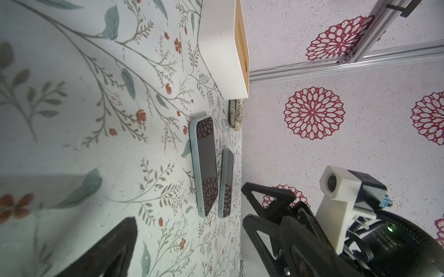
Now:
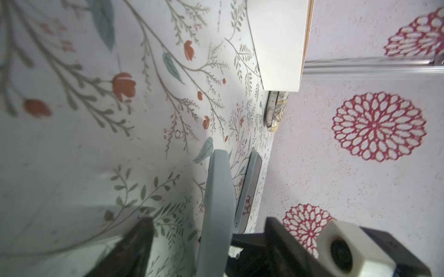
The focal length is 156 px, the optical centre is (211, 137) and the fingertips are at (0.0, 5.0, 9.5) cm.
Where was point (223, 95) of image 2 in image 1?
[193, 110]
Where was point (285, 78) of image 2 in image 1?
[236, 90]
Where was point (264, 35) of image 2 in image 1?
[214, 63]
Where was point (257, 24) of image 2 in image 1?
[208, 58]
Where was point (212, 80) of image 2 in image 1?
[184, 102]
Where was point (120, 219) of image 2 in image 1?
[146, 189]
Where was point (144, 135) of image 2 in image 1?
[152, 141]
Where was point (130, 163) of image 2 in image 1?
[148, 157]
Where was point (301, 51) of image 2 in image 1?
[240, 71]
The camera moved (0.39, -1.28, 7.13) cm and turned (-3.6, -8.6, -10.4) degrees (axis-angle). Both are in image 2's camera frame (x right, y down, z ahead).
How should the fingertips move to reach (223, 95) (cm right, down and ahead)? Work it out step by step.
In image 1: (193, 110)
Lens distortion: small
With the camera's turn undone = (193, 110) rotated by (3.6, 8.6, 10.4) degrees = (222, 99)
Shift in y = 99 - 95 = 4 px, too small to triangulate
Depth ≈ 15.8 cm
Right of the camera ≈ 1.2 cm
Down from the camera ≈ -4.0 cm
Offset = (right, down, depth) - fingertips = (1.2, -4.0, 15.8) - (0.0, 5.0, 9.5) = (1.2, -9.0, 6.3) cm
Would closing now pinch that exact spot? no
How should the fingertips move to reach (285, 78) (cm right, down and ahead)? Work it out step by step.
In image 1: (236, 90)
Lens distortion: small, but non-square pixels can throw off triangulation
Depth ≈ 26.0 cm
Right of the camera ≈ 12.4 cm
Down from the camera ≈ -9.2 cm
Offset = (right, down, depth) - fingertips = (12.4, -9.2, 26.0) - (0.0, 5.0, 9.5) = (12.4, -14.2, 16.5) cm
Would closing now pinch that exact spot? no
